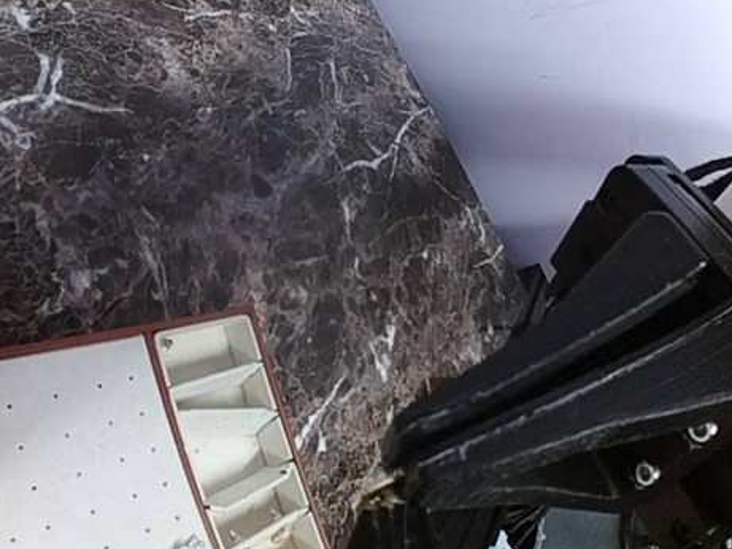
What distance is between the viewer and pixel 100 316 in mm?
217

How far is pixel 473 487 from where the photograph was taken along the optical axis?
3.68 inches

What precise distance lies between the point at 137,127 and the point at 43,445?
166mm

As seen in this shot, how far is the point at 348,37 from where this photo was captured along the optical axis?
45.6cm

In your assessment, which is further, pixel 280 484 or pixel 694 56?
pixel 694 56

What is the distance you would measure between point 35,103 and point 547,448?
248 millimetres

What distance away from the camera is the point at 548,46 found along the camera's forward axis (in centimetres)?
53.3

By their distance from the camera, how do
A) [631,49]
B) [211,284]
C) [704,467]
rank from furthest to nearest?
[631,49], [211,284], [704,467]

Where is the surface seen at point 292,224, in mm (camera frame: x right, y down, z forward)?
(-45, -31, 333)

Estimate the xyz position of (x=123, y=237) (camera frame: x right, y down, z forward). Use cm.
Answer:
(-11.3, -1.6, 23.7)

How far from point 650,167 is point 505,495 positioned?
3.61 inches

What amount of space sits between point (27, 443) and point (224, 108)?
0.22 meters

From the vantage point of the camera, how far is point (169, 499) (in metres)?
0.19

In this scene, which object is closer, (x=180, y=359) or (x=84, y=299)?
(x=84, y=299)

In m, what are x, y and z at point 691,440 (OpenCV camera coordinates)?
(0.073, 0.038, 0.104)

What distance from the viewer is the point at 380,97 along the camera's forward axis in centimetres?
46.9

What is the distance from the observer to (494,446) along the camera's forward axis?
3.49 inches

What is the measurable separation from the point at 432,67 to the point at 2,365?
22.05 inches

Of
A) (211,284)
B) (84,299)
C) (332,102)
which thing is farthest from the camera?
(332,102)

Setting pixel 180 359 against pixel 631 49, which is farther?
pixel 631 49

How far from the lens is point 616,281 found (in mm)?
105

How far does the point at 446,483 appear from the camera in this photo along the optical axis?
0.290 feet

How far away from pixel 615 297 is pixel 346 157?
0.32 m
